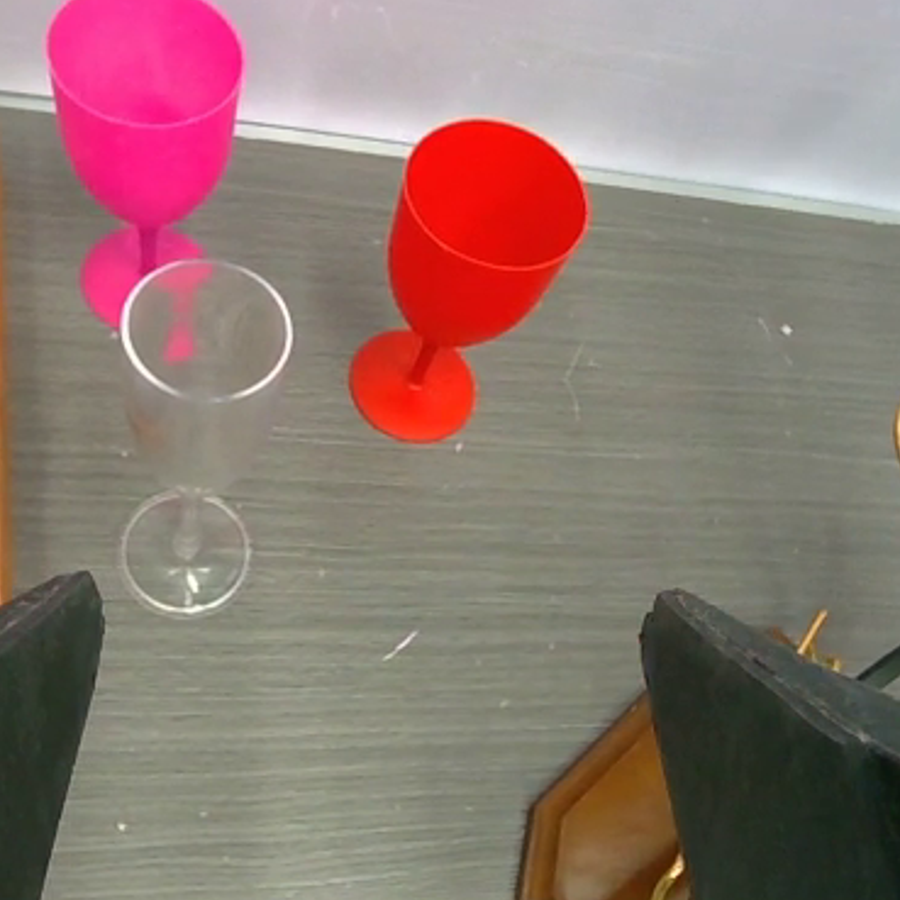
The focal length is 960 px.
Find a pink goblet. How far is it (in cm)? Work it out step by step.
Position in the image: (142, 50)
Endpoints: (72, 159), (229, 136)
Size in the image = sqrt((229 - 72)^2 + (159 - 136)^2) = 159 px
Actual size: about 7.0 cm
Distance = focal length * actual size / size in the image = 960 * 7.0 / 159 = 42.3 cm
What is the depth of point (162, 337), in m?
0.33
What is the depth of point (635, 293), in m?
0.63
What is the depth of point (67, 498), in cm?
48.7
